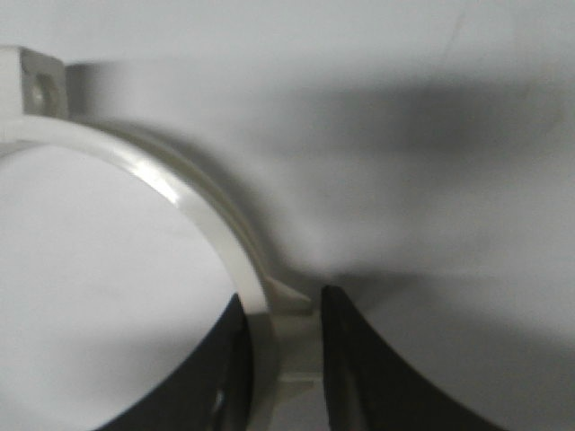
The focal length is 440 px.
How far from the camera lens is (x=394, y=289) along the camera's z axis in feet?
0.408

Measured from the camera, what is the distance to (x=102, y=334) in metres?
0.131

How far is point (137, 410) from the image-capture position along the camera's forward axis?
2.60 inches

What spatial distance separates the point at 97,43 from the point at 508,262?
12.6 cm

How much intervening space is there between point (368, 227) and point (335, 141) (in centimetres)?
2.6

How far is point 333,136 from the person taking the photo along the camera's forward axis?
120 millimetres

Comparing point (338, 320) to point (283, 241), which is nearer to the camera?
point (338, 320)

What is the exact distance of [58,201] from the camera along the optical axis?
12.7 centimetres

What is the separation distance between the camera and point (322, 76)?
11.9 centimetres

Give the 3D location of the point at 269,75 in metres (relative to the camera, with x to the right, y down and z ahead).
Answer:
(-0.004, -0.035, 0.119)

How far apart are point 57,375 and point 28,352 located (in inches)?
0.44

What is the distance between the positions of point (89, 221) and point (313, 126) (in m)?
0.069

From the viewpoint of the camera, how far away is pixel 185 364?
8.0cm

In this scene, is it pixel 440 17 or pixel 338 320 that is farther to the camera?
pixel 440 17

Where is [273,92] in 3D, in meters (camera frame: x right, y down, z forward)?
(-0.003, -0.031, 0.120)

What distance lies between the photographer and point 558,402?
125mm

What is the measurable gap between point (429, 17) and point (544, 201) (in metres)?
0.057

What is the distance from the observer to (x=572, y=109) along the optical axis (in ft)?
0.380

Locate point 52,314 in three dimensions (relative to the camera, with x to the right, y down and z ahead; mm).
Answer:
(-68, 32, 132)
